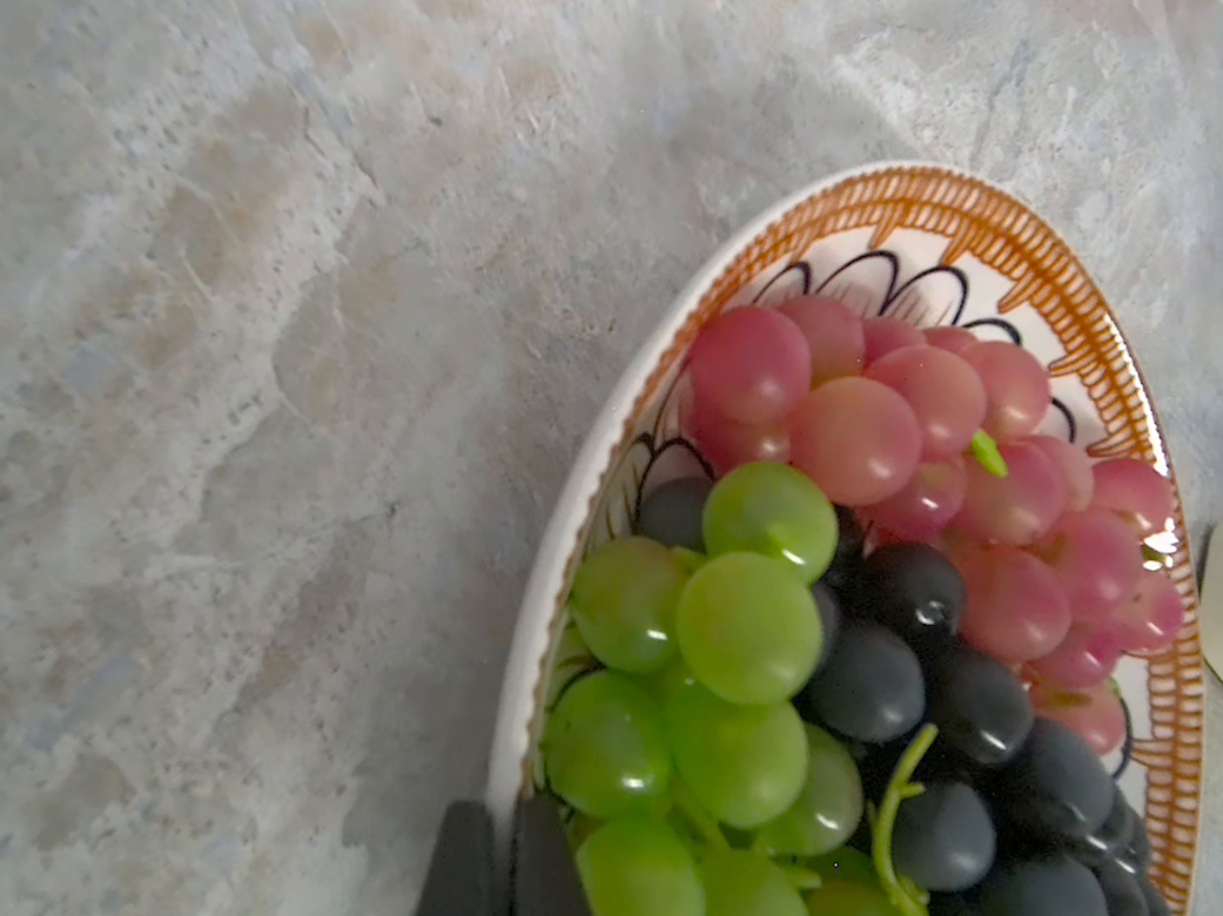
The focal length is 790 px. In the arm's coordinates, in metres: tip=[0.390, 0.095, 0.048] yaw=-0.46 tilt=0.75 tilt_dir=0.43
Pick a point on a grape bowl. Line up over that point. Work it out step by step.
Grape bowl: at (710, 658)
Going straight down, the gripper lands at: (386, 738)
Error right in the picture ≈ 0.027 m
Error up in the picture ≈ 0.017 m
Picture right, in the arm's axes = (cos(yaw), sin(yaw)) = (cos(-0.46), sin(-0.46)) = (0.896, -0.444)
Picture up, in the arm's axes = (-sin(yaw), cos(yaw)) = (0.444, 0.896)
Move = error right * picture right + error up * picture up = 0.027 * (0.896, -0.444) + 0.017 * (0.444, 0.896) = (0.032, 0.003) m
Goal = tip + move = (0.390, 0.095) + (0.032, 0.003) = (0.422, 0.098) m
Distance to move = sqrt(0.032^2 + 0.003^2) = 0.032 m
Lined up before the move (within 0.02 m)? 0.032 >= 0.02, so no
